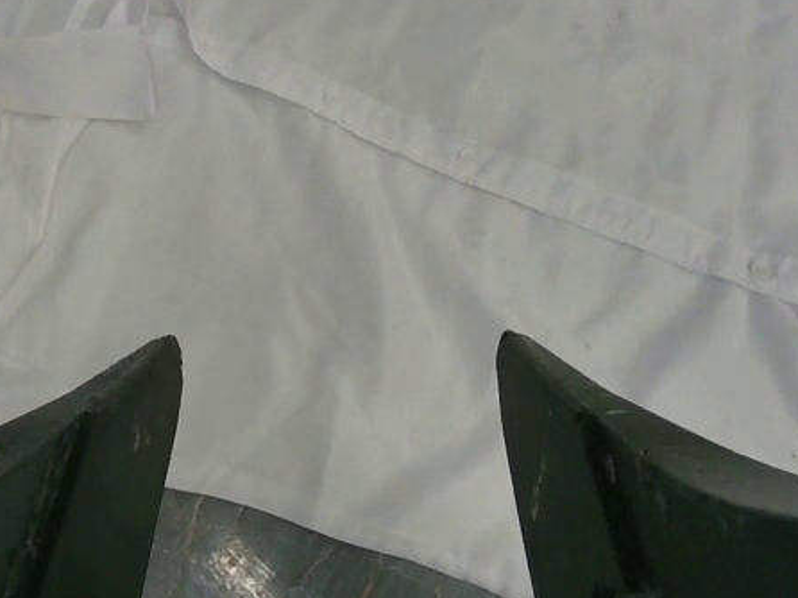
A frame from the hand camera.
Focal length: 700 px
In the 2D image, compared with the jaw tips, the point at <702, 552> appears lower.
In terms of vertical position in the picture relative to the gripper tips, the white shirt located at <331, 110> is further up.
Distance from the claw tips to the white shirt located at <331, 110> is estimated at 0.276 m.
